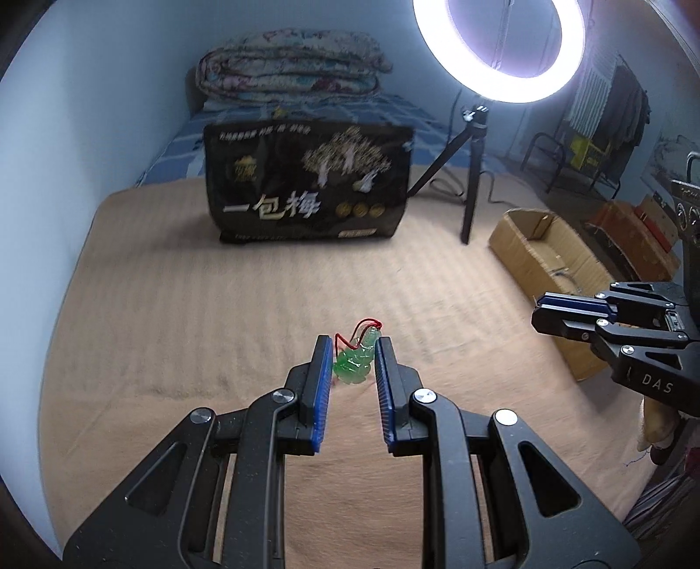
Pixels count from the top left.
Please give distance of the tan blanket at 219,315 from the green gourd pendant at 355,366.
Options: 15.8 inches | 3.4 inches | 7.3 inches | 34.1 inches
7.3 inches

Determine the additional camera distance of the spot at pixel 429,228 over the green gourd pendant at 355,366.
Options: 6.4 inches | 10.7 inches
10.7 inches

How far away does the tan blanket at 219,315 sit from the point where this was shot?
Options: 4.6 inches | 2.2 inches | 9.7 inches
9.7 inches

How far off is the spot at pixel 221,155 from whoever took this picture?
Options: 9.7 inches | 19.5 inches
9.7 inches

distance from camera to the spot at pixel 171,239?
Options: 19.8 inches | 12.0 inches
12.0 inches

